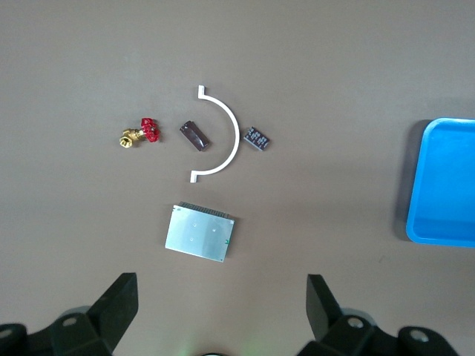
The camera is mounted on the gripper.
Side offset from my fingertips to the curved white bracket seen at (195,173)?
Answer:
Left: 83 mm.
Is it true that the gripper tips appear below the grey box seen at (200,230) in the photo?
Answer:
Yes.
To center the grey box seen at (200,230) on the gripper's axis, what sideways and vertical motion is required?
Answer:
Left: 72 mm, down: 79 mm.
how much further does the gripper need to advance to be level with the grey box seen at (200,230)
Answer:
Approximately 434 mm.
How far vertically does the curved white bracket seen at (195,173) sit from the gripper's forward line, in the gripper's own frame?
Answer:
Up: 39 mm.
